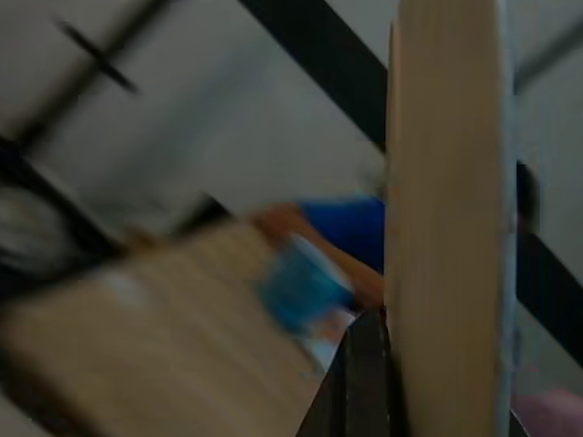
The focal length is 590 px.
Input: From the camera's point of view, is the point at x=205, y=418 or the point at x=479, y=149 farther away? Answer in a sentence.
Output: Given the point at x=479, y=149 and the point at x=205, y=418, the farther one from the lens is the point at x=205, y=418.
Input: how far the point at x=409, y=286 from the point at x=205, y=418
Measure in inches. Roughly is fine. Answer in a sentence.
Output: The point at x=409, y=286 and the point at x=205, y=418 sit about 12in from each other.
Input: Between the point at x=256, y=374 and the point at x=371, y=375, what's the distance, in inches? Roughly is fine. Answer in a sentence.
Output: A straight line from the point at x=256, y=374 to the point at x=371, y=375 would be 17in long.
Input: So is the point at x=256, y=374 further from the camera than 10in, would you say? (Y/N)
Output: Y
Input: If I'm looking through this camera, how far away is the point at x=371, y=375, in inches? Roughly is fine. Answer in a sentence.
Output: The camera's distance to the point at x=371, y=375 comes out to 3in.
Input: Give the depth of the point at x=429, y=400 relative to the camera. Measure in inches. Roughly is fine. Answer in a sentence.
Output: In camera coordinates, the point at x=429, y=400 has a depth of 3in.
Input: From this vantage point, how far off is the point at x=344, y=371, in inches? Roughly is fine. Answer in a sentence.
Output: The range from the camera to the point at x=344, y=371 is 3in.
